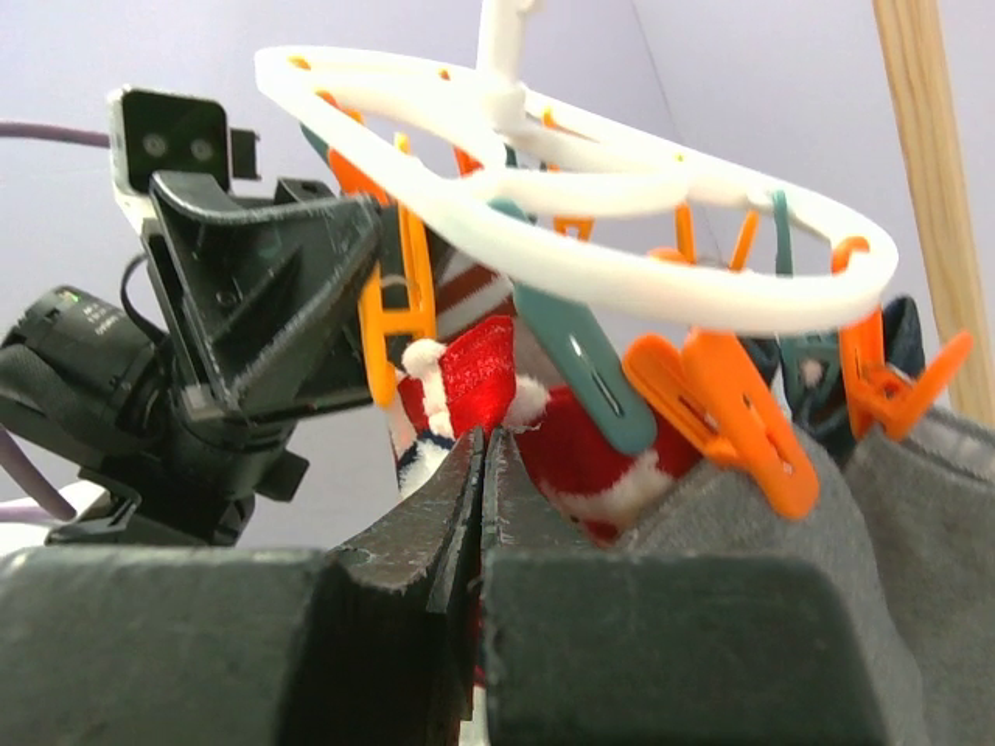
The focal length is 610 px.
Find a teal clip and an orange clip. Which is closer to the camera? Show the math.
Teal clip: at (565, 327), depth: about 14.7 cm
Orange clip: at (882, 397), depth: about 17.3 cm
Depths: 14.7 < 17.3
Closer: teal clip
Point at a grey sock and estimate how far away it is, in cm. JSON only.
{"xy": [717, 513], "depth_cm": 14.3}
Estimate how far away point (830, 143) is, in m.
0.52
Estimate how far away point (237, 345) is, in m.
0.20
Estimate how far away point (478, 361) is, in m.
0.16
